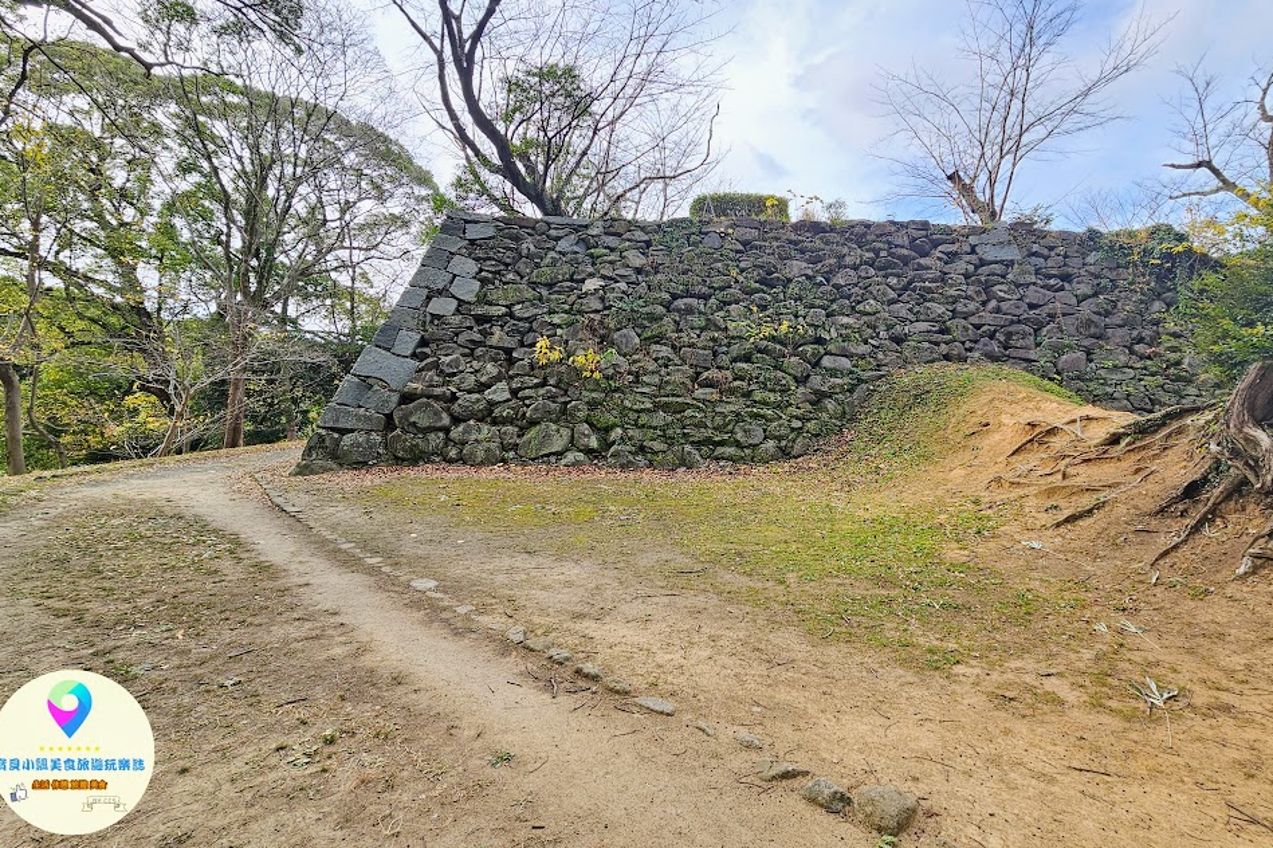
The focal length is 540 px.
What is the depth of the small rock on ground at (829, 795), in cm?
160.0
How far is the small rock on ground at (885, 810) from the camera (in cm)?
154.2
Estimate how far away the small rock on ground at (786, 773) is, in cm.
170.2
